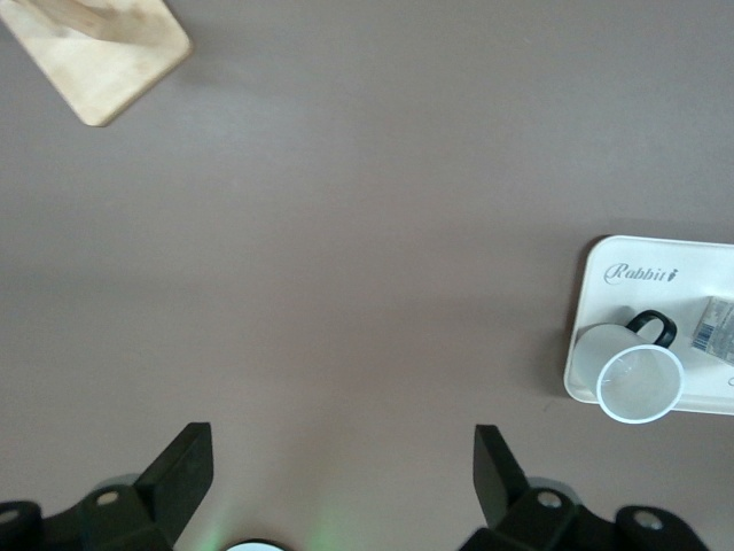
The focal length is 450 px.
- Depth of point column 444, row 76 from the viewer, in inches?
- 19.7 inches.
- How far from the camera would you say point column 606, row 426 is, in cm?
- 59.7 centimeters.
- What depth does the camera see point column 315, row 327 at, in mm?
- 578 millimeters.
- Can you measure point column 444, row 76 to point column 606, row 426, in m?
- 0.498 meters.
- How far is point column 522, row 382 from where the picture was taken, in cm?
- 58.6 centimeters.
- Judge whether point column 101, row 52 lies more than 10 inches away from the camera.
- Yes.
